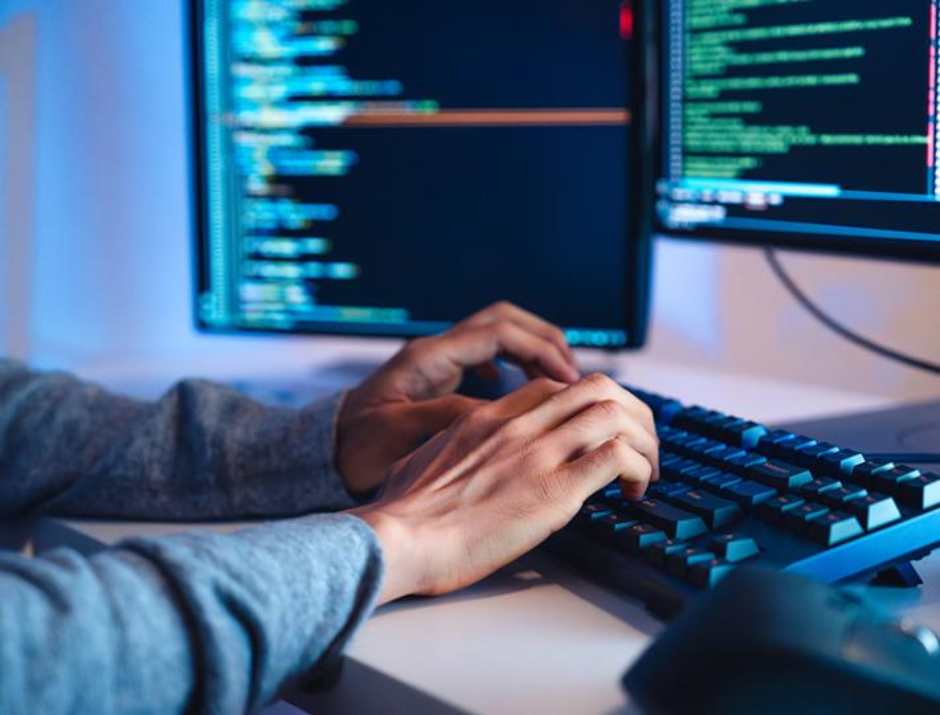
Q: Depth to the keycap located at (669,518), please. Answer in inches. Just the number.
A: 36
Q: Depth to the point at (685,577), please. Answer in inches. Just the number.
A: 34
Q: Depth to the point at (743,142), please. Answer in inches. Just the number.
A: 51
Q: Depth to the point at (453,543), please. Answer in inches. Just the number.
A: 36
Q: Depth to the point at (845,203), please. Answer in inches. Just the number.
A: 47
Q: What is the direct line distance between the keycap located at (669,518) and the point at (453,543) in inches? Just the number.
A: 4
